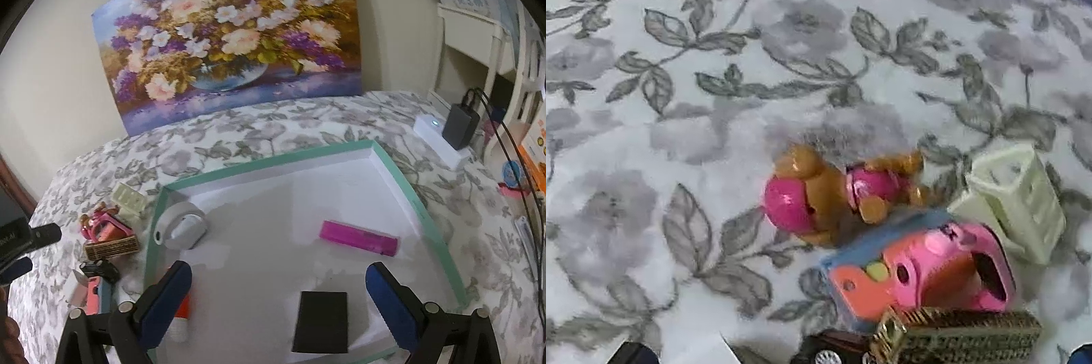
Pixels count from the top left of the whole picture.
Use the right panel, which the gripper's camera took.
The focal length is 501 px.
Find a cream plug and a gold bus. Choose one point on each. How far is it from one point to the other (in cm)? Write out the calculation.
Cream plug: pixel (1012, 201), depth ≈ 21.3 cm
Gold bus: pixel (955, 335), depth ≈ 18.9 cm
Gap in the image plane ≈ 6.1 cm
Depth gap = 21.3 - 18.9 = 2.4 cm
Distance = √(gap in the image plane² + depth gap²) = √(6.1² + 2.4²) = 6.6 cm
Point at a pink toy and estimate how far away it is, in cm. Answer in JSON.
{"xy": [919, 274], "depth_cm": 19.2}
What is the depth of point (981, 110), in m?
0.282
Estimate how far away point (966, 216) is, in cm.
24.8
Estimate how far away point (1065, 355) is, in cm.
22.5
